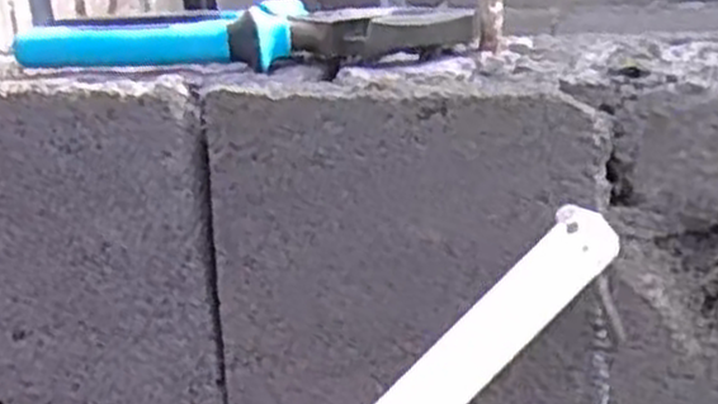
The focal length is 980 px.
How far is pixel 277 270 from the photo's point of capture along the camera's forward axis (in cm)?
44.5

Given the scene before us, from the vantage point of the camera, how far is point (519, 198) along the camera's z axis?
390 mm

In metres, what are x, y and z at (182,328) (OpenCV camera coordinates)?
(-0.086, 0.062, 0.477)

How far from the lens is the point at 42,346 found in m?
0.519

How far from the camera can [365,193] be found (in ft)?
1.370

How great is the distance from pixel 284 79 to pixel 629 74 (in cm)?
15.3

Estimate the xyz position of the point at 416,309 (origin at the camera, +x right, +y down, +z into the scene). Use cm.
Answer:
(2.4, 4.6, 42.4)

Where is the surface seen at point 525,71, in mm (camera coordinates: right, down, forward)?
(69, -54, 412)

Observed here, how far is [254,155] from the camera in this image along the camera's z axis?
433mm

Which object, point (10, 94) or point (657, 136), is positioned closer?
point (657, 136)

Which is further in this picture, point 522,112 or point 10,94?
point 10,94

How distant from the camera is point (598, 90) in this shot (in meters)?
0.390

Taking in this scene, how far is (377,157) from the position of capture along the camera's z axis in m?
0.410

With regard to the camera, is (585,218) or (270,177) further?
(270,177)

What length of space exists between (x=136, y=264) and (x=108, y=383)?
0.242 ft

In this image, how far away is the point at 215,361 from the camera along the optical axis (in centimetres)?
47.8

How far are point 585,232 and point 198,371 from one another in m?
0.223

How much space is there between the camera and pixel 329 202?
0.425 m

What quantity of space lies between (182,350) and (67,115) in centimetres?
12.7

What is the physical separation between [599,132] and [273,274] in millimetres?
160

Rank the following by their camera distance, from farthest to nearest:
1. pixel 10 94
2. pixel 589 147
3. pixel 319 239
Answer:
1. pixel 10 94
2. pixel 319 239
3. pixel 589 147

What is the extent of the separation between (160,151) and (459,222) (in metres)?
0.144

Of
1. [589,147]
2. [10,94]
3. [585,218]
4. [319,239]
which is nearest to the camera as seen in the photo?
[585,218]
